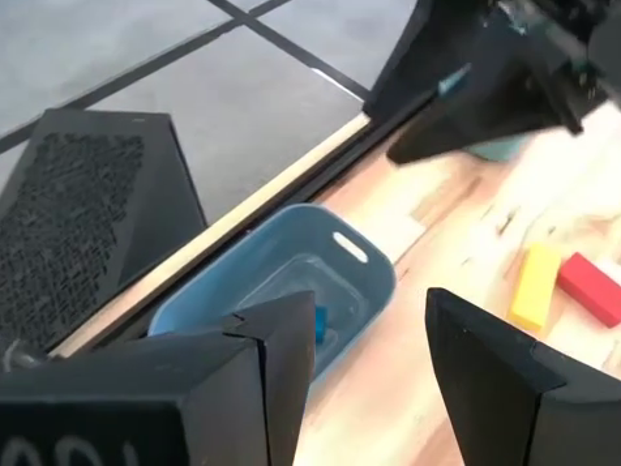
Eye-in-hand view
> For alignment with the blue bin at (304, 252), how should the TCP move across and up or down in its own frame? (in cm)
Left: 3.3 cm and down: 7.9 cm
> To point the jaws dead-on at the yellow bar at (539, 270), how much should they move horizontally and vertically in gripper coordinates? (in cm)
Right: 16.5 cm and down: 9.4 cm
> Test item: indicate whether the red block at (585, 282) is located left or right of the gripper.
Right
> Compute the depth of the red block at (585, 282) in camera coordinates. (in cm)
35.1 cm
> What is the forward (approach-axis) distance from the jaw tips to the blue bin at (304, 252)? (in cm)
23.2 cm
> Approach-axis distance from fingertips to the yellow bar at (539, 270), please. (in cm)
22.7 cm
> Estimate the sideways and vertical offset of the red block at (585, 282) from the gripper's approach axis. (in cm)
Right: 20.2 cm and down: 10.2 cm
